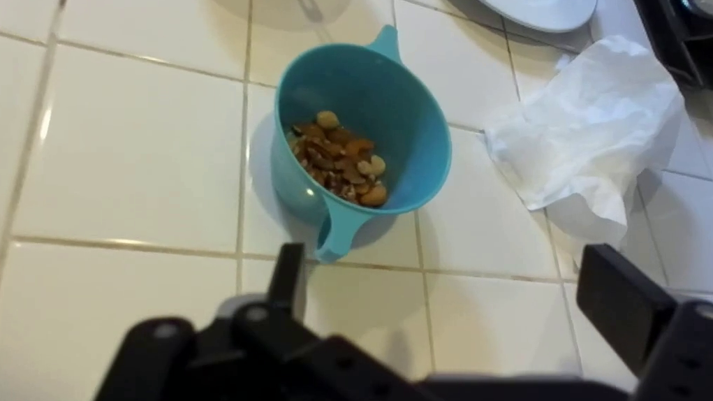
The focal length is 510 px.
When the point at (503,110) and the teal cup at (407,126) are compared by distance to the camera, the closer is the teal cup at (407,126).
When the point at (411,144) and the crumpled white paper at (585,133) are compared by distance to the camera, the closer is the point at (411,144).
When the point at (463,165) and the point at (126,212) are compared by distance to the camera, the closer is the point at (126,212).
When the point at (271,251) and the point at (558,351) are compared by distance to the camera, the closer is the point at (271,251).
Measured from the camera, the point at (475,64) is forty-one centimetres away.
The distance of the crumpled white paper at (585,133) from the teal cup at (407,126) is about seventeen centimetres.
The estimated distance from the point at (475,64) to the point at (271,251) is twenty-four centimetres.
